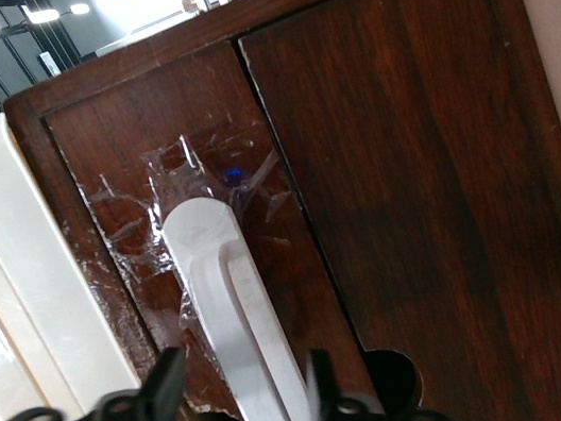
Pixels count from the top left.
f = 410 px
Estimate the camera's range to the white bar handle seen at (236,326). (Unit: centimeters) Around 14.6 cm.
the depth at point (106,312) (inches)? Around 6.8 in.
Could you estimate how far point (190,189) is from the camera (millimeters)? Around 167 mm.
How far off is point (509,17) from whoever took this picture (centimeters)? Around 16.7 cm.
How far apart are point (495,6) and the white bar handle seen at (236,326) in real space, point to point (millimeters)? Around 160 mm.
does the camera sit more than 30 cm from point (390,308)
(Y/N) N.
